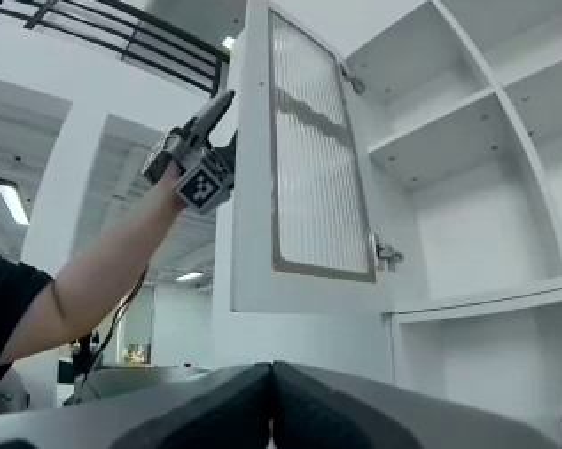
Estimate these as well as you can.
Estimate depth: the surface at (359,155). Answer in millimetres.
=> 506 mm
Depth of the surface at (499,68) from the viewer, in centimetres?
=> 53.4 cm
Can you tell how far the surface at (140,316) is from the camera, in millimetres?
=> 5179 mm
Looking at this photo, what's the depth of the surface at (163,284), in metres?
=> 5.652 m
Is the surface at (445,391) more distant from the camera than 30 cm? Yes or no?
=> Yes
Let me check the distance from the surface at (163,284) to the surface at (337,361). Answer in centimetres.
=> 574.1 cm
